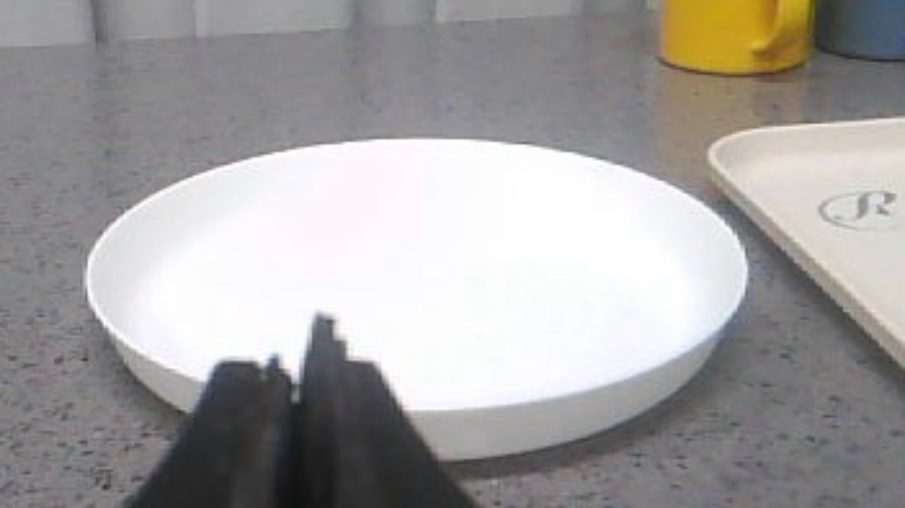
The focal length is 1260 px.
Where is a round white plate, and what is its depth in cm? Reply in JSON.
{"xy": [421, 277], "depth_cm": 39.0}
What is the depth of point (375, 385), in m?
0.111
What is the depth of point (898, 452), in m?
0.290
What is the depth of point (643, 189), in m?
0.400
